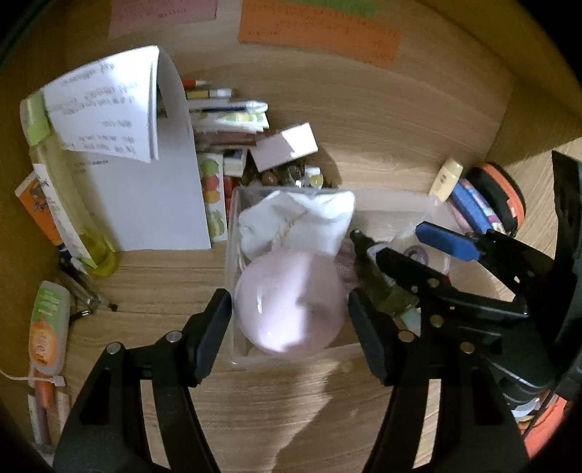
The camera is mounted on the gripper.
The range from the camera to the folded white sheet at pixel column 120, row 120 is 9 cm.
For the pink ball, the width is 5 cm.
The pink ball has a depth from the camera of 9 cm.
